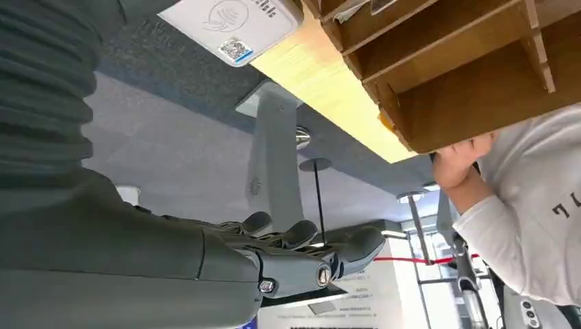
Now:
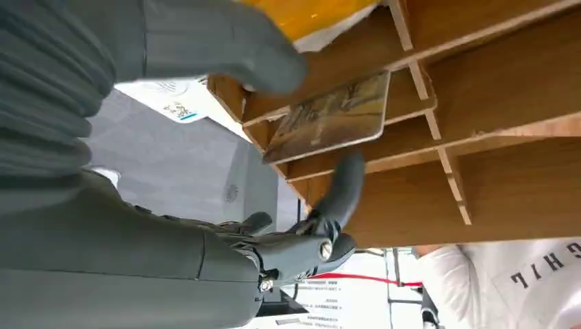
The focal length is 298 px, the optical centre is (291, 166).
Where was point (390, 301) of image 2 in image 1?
[420, 282]
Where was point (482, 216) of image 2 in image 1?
[565, 82]
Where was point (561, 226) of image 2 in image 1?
out of view
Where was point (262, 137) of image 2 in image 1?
[337, 36]
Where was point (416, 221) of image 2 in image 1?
[492, 107]
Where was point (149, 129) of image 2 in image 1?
[163, 139]
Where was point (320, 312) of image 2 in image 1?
[352, 302]
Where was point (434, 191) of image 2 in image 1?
[505, 76]
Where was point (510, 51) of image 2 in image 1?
out of view
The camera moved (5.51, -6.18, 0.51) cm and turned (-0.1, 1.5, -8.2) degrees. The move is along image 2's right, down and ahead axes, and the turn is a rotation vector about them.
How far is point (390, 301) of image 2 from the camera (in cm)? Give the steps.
Same point in image 1: (420, 282)
Lens distortion: small
Corrected for the turn = (420, 282) rotated by (0.1, -1.5, 8.2) degrees = (393, 297)
Parallax in y = 297 - 301 = -4 px, too small to triangulate
Depth by eye ≈ 455.7 cm
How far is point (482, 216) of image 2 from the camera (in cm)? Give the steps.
Same point in image 1: (565, 82)
Lens distortion: small
Corrected for the turn = (565, 82) rotated by (0.1, -1.5, 8.2) degrees = (560, 122)
Parallax in y = 122 - 216 = -94 px
Pixels from centre = 122 - 166 = -44 px
Depth = (focal length · move down - pixels from centre · move ahead) / parallax = (298 · (-6.18) - (-44) · 0.51) / (-94) = (-1841.64 - (-22.44)) / (-94) = -1819.2 / (-94) = 19.4 cm
